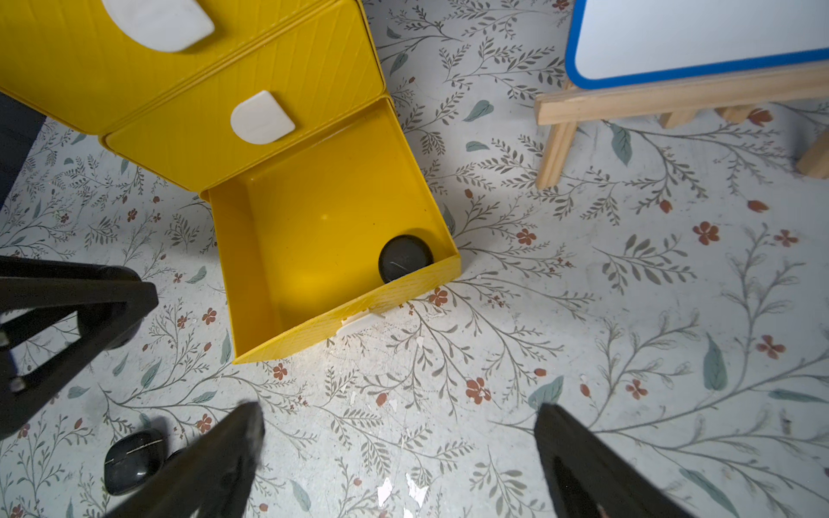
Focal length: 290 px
Depth aside, aligning with the yellow drawer at pixel x=315, y=65 needs a move of 6 centimeters to the left and 11 centimeters up.
To bring the tool in line with the whiteboard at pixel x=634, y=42, nudge it right.
The lateral shift required before the jaws line up with the bottom drawer at pixel x=309, y=214 is 10 centimeters to the left.
The axial distance from the jaws to the whiteboard is 14 centimeters.
In the eye-in-hand camera, the up/down gap between the gripper's aim and the whiteboard is 12 centimeters up.
